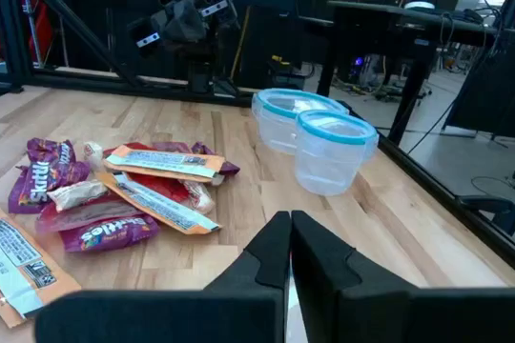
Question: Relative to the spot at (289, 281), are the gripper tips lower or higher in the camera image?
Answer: higher

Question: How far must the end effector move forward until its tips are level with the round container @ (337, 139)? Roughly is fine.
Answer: 26cm

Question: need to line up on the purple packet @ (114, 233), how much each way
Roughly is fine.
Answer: left 15cm, then down 10cm

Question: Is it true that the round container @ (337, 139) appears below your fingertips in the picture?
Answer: no

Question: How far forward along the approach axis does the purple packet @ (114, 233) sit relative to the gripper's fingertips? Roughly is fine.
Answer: 15cm

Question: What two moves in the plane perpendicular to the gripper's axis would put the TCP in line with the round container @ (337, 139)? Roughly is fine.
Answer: right 8cm, then down 4cm

